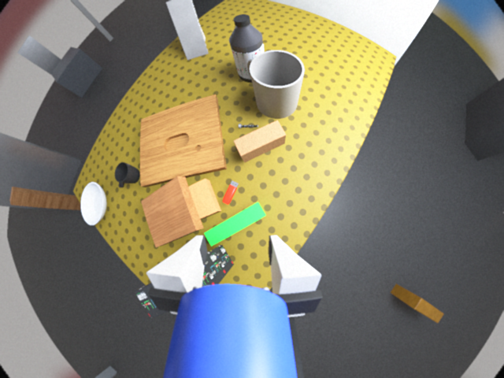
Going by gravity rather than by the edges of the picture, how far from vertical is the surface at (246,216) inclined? 90°
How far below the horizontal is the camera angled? 81°
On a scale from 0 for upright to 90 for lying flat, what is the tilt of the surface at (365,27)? 0°
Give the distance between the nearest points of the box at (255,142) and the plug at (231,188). 4.4 cm
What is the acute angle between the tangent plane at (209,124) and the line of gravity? 90°
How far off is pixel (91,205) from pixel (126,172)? 18.0 cm
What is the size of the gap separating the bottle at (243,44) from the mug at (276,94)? 0.6 cm
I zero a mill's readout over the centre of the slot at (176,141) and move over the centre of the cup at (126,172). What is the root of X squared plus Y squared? 14.7 cm
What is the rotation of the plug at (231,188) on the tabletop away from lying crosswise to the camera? 64°
